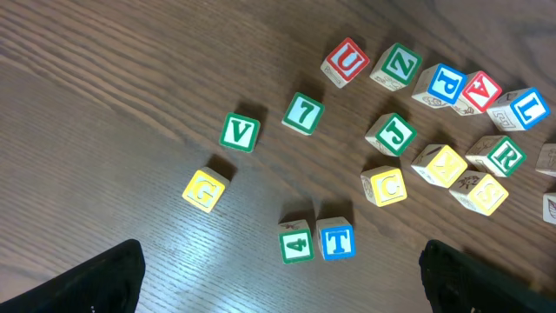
The yellow-edged wooden cube near (439, 164) has a width of 1.5 in.
The z-distance from the camera to the yellow cube near (207, 185) is 10.1 in.
Along the camera's viewing axis, the yellow-edged wooden cube near (439, 164) is 10.4 in out.
